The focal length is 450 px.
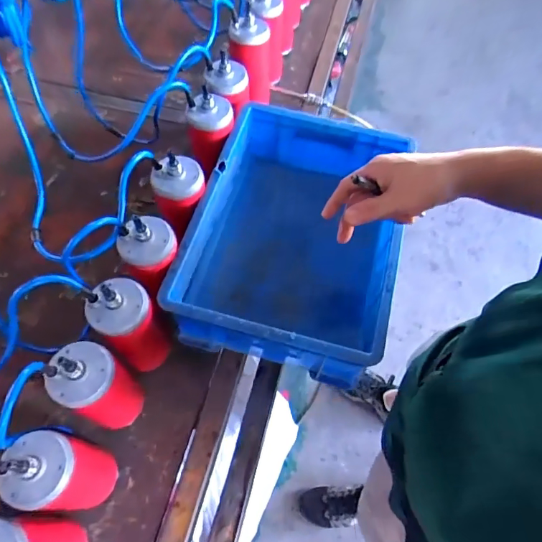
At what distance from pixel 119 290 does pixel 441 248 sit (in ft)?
4.379

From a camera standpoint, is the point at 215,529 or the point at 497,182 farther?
the point at 215,529

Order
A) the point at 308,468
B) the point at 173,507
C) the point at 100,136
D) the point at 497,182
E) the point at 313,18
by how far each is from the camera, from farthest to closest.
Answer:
the point at 308,468 → the point at 313,18 → the point at 100,136 → the point at 173,507 → the point at 497,182

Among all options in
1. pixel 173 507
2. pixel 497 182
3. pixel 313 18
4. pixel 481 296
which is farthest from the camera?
pixel 481 296

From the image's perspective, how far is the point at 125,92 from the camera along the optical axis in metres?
0.980

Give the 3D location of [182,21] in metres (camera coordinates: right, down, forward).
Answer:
(-0.217, -0.613, 1.096)

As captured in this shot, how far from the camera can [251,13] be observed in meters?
0.808

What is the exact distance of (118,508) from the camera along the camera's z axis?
597 mm

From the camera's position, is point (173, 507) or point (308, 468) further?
point (308, 468)

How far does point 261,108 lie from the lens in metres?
0.755

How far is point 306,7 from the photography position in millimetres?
1146

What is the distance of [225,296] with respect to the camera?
70.3 cm

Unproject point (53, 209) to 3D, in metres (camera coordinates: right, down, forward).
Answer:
(-0.398, -0.113, 0.816)

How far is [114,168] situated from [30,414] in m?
0.455

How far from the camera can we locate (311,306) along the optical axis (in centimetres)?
75.9

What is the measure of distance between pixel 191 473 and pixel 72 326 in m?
0.328

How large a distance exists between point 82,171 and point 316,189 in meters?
0.451

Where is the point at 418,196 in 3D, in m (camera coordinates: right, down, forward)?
(0.165, -0.083, 0.495)

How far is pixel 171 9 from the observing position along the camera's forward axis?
1.061 m

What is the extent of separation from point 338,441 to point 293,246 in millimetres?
840

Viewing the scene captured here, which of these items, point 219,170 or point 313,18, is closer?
point 219,170

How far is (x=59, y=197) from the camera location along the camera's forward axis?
0.838 m

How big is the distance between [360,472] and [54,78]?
132.0cm
